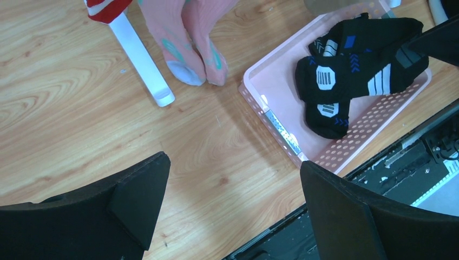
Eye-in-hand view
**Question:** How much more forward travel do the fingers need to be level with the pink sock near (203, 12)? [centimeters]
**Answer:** roughly 14.2 centimeters

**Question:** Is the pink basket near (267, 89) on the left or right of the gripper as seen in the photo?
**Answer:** right

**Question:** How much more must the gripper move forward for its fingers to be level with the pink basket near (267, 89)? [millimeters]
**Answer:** roughly 253 millimeters

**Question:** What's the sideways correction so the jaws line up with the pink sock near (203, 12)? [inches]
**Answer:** 1.2 inches left

